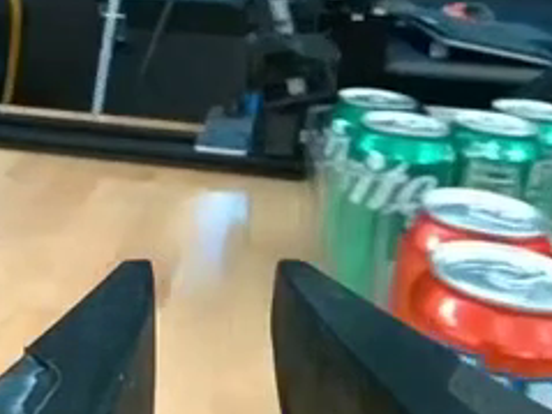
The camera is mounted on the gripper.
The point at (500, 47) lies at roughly one hundred twenty-three centimetres from the camera.
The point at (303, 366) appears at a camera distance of nine centimetres.
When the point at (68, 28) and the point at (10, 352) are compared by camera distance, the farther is the point at (68, 28).
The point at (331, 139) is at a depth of fifty-four centimetres.
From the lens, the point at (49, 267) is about fifty-four centimetres away.
